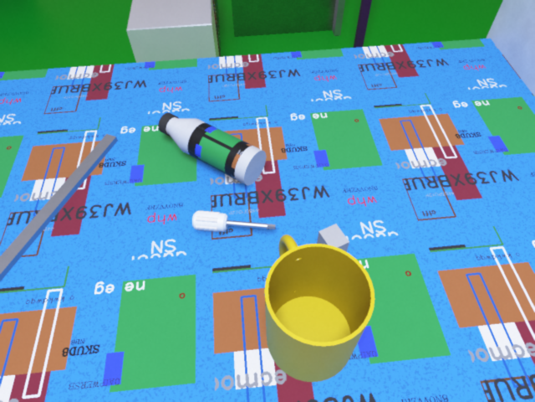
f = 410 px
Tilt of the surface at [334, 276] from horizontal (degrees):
90
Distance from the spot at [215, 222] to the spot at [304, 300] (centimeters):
13.8
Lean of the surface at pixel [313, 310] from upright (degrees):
90
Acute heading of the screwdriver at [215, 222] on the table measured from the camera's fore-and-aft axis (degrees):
83
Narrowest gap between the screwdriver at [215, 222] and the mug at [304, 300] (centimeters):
5.8
